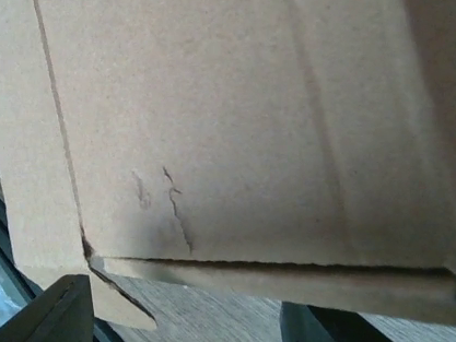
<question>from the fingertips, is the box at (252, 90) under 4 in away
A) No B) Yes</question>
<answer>B</answer>
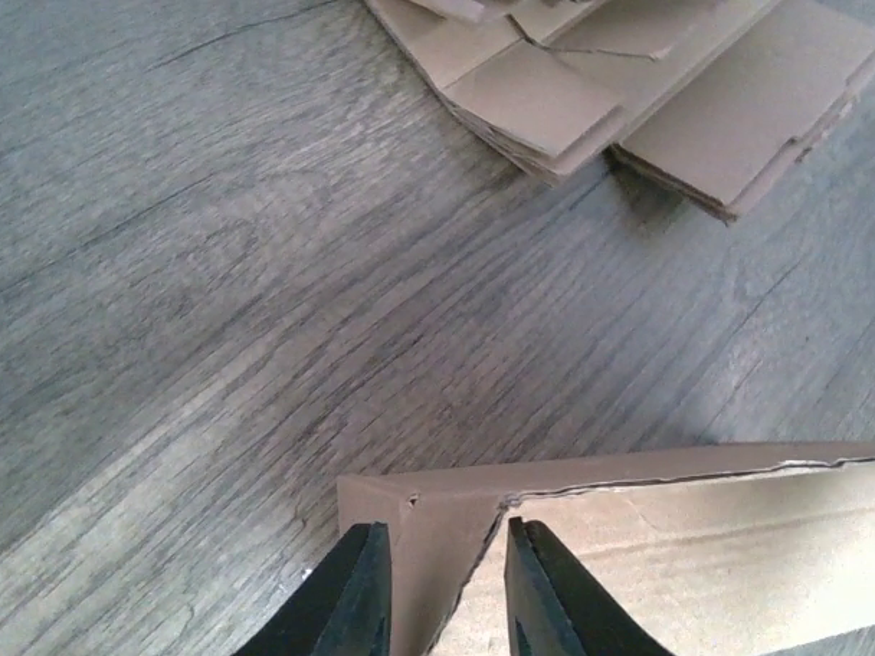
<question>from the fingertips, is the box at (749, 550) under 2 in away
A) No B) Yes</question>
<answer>A</answer>
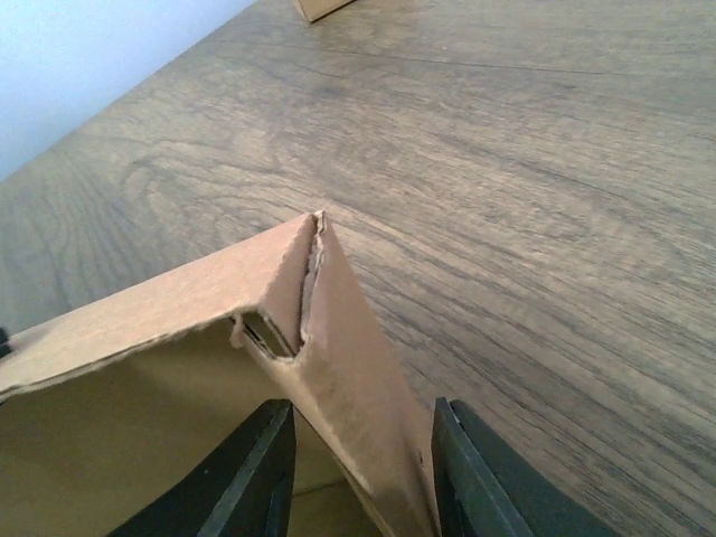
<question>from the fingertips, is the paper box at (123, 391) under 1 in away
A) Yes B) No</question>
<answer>B</answer>
